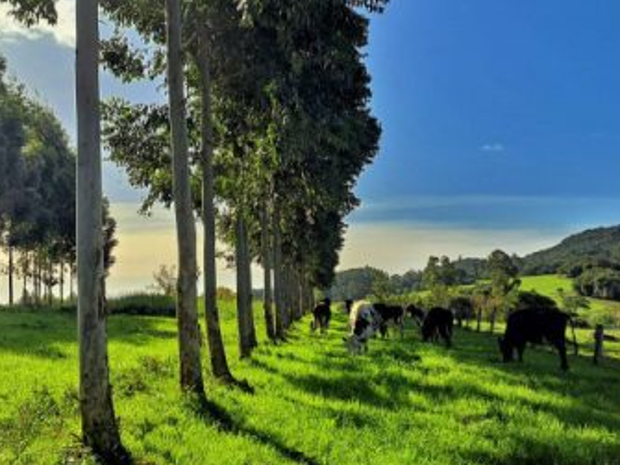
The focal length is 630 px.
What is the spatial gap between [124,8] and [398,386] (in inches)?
509

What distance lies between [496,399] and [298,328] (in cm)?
2850

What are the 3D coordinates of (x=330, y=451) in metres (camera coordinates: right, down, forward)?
(0.28, 3.18, 9.32)

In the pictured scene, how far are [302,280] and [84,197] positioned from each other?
56.1 m

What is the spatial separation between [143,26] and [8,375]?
10.8 metres

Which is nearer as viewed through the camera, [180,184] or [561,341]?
[180,184]

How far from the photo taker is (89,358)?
26.7 feet

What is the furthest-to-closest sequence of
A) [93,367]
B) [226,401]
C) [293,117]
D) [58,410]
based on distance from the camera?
[293,117]
[226,401]
[58,410]
[93,367]

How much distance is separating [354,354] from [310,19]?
42.0 ft

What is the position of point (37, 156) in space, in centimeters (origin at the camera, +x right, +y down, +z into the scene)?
(-2645, -738, 5876)

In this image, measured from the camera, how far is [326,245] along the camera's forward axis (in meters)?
51.6

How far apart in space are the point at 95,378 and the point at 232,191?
50.4 feet

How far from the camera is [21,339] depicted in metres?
24.5

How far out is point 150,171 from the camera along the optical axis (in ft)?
70.9

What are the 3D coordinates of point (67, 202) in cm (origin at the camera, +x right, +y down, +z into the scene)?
(-2707, -330, 6790)

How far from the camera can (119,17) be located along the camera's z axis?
18470 mm

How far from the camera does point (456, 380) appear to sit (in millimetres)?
16778

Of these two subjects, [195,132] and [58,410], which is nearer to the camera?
[58,410]

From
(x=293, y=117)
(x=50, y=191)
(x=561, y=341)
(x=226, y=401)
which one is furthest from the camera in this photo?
(x=50, y=191)

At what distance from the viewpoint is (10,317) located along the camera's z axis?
126 feet

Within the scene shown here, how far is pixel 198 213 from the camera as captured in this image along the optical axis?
80.9 ft

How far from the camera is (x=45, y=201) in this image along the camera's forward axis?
62.4 m

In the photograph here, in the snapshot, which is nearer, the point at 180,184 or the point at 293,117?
the point at 180,184
